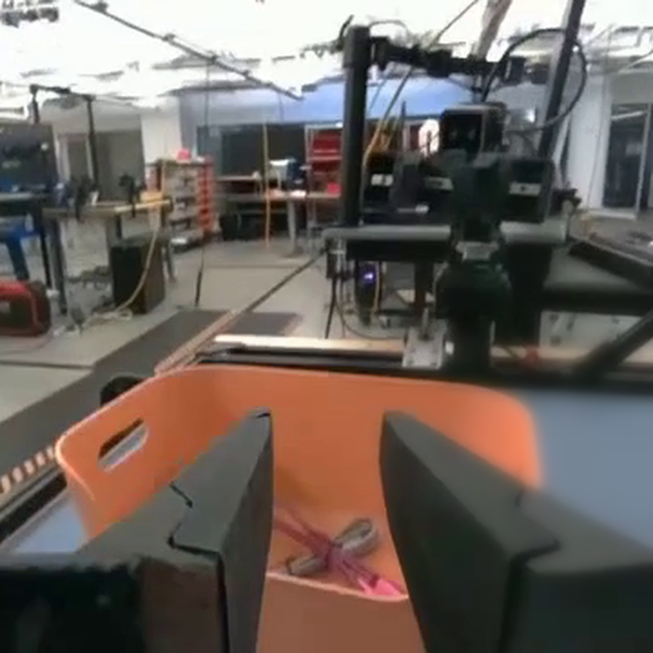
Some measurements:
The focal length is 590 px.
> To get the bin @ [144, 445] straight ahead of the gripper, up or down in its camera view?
down
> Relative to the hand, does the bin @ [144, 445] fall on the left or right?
left
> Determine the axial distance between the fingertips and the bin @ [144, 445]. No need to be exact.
~291mm
